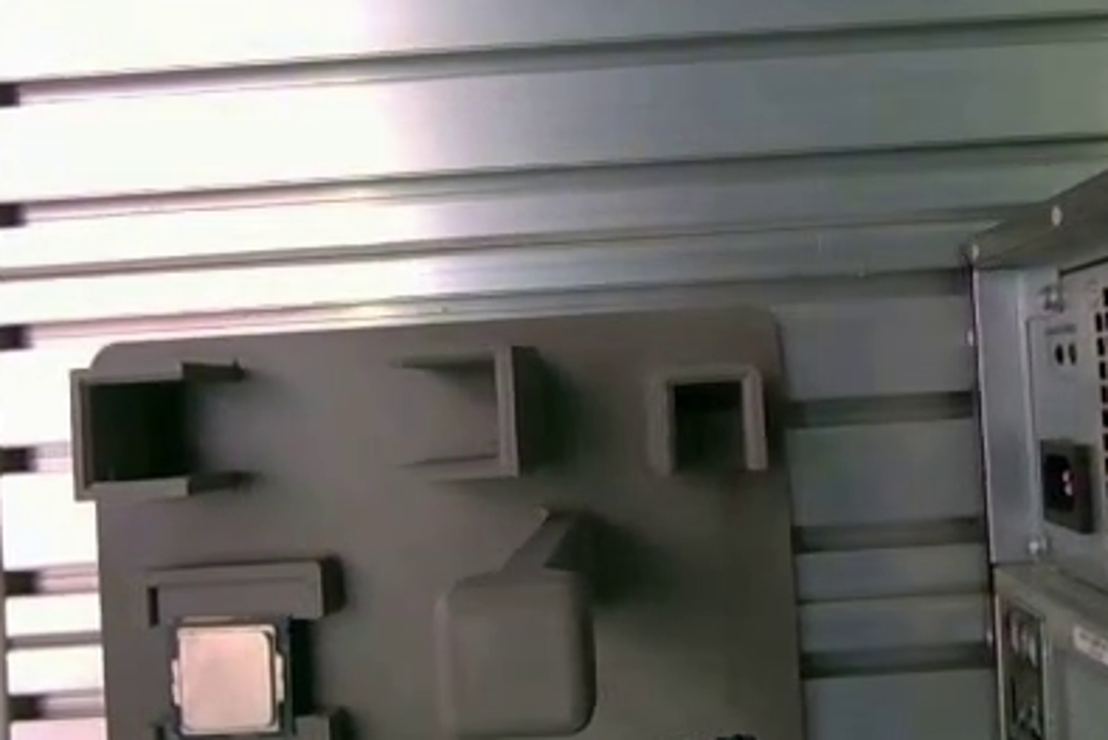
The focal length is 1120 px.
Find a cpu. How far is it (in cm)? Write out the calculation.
Position in the image: (229, 679)
Opposite edges: (172, 679), (285, 679)
Size in the image = 285 − 172 = 113 px
True size ≈ 3.4 cm
Distance = focal length × true size ÷ size in the image = 1120 × 3.4 ÷ 113 = 33.7 cm
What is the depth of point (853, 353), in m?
0.36
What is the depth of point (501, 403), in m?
0.31
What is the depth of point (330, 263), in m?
0.36
